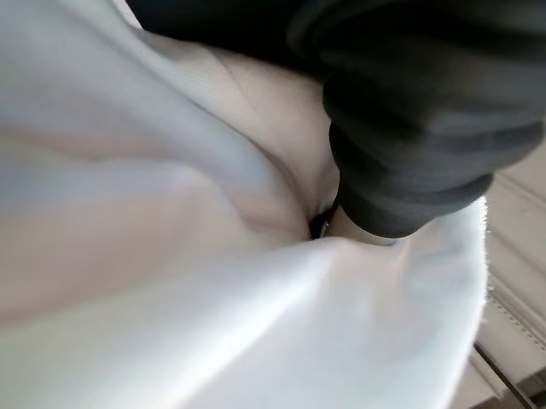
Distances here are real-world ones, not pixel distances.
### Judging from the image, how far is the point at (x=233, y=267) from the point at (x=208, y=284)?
That's roughly 1.0 cm.

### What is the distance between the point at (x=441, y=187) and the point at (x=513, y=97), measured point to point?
Looks like 3.0 cm.

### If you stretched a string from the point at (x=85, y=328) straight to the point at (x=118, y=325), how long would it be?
That's roughly 0.9 cm.

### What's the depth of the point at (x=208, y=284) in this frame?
Close to 9.2 cm.

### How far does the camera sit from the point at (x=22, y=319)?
Roughly 7.9 cm from the viewpoint.

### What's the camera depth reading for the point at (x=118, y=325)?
Close to 8.1 cm.

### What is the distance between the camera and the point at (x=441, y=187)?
It's 8.2 cm away.

